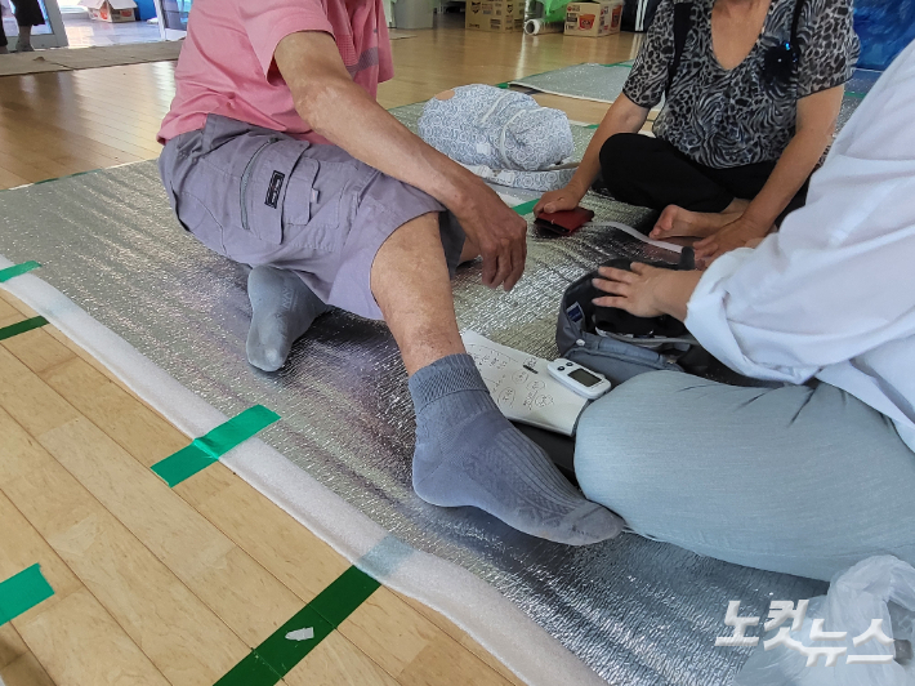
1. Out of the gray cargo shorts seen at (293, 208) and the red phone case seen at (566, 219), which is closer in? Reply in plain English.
Looks like the gray cargo shorts.
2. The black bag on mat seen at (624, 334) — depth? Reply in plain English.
The camera is 4.4 ft from the black bag on mat seen at (624, 334).
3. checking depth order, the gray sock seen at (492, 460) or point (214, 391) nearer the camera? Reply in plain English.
The gray sock seen at (492, 460).
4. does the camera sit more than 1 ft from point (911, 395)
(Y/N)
Y
